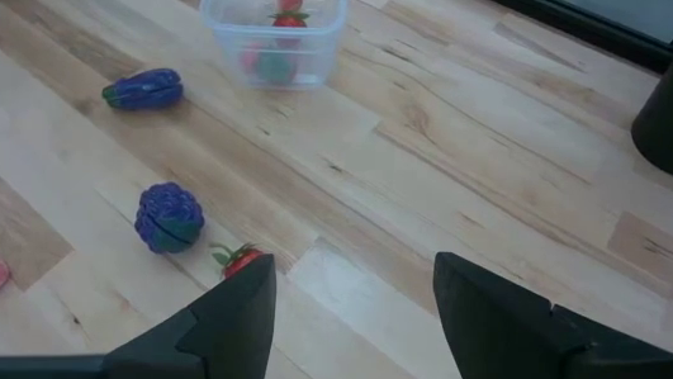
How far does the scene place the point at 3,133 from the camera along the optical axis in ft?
1.219

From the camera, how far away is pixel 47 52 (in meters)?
0.427

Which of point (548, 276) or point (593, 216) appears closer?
point (548, 276)

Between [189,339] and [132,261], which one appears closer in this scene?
[189,339]

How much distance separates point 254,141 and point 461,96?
211 mm

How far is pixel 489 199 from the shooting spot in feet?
1.186

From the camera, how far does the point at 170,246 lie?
11.57 inches

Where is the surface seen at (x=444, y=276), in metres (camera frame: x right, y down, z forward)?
(0.026, 0.021, 0.099)

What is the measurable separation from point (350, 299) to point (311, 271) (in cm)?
3.7

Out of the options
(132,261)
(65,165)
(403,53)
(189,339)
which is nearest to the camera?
(189,339)

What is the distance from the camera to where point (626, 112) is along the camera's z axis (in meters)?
0.419

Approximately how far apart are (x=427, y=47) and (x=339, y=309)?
0.300 m

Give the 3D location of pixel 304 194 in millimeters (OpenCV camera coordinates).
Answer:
(-28, 5, 356)

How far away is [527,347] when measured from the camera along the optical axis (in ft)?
0.220

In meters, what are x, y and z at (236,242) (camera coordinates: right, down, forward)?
(-0.081, 0.043, 0.329)

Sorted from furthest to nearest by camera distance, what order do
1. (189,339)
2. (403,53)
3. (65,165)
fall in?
(403,53) → (65,165) → (189,339)

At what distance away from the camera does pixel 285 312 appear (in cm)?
30.4

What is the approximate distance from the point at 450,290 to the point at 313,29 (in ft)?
0.941

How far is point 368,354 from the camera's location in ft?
0.969

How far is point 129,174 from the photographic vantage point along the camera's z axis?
0.357 m

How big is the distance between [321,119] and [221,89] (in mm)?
108

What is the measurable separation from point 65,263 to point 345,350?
0.749 feet
